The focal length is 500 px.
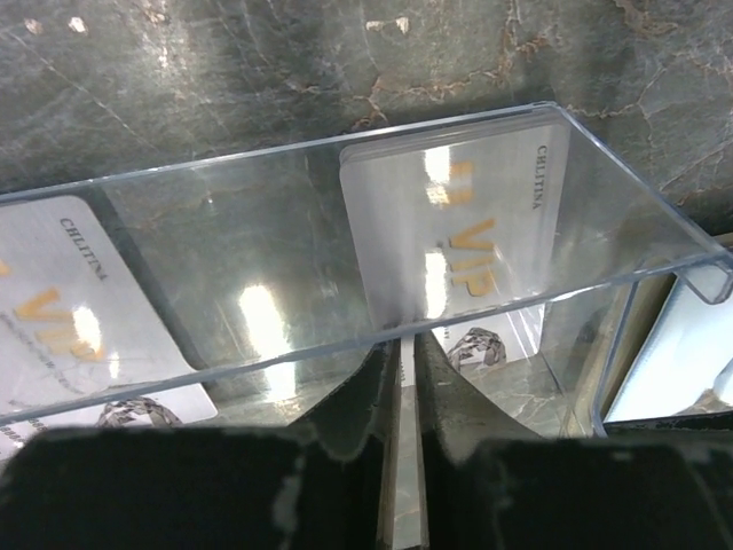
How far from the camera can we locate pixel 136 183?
4.60 inches

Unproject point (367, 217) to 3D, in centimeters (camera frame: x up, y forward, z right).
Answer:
(1.5, 12.7, 0.0)

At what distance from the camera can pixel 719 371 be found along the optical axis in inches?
7.77

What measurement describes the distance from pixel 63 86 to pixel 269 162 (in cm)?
4.1

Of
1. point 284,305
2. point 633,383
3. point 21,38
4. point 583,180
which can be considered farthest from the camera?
point 633,383

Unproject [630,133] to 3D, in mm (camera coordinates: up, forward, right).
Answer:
(38, 126, 71)

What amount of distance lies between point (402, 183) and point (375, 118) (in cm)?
1.7

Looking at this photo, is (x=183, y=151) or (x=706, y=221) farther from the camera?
(x=706, y=221)

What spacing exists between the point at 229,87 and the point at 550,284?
0.323 feet

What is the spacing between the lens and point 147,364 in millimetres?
148

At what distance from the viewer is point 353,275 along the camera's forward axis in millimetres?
139

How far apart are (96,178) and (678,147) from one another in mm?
149

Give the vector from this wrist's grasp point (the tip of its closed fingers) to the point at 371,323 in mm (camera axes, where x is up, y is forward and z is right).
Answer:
(4, 2, -11)

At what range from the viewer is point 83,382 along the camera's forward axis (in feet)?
0.482

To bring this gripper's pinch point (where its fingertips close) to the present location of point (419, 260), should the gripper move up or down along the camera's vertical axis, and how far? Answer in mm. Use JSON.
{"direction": "up", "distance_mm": 23}

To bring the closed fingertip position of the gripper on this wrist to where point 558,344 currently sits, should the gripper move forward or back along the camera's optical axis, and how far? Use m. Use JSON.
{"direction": "forward", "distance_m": 0.027}

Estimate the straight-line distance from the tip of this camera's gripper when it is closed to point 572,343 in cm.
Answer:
7.0

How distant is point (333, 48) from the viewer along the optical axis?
0.104 meters

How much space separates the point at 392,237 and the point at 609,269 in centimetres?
6.3

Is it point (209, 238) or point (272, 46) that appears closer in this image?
point (272, 46)

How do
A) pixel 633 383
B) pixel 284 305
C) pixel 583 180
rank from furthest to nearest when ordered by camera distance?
pixel 633 383 > pixel 284 305 > pixel 583 180

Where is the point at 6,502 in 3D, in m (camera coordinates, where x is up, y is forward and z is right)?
(-0.014, 0.033, -0.022)

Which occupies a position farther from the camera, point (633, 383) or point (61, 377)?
point (633, 383)

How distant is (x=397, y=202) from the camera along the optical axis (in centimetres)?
12.4

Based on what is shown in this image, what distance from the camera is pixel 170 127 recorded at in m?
0.110

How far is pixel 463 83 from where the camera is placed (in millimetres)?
112

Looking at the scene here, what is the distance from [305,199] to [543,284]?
7.2 cm
